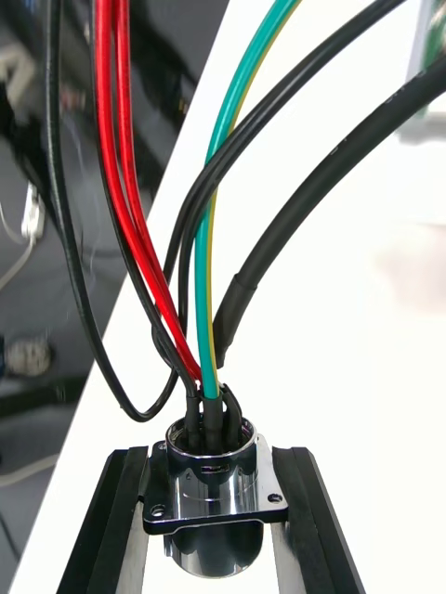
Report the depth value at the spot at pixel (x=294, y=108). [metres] 0.480 meters
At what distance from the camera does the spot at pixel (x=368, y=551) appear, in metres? 0.322 meters
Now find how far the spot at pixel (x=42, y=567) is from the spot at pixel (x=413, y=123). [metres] 0.551 meters
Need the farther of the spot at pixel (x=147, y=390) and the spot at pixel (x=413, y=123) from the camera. The spot at pixel (x=147, y=390)
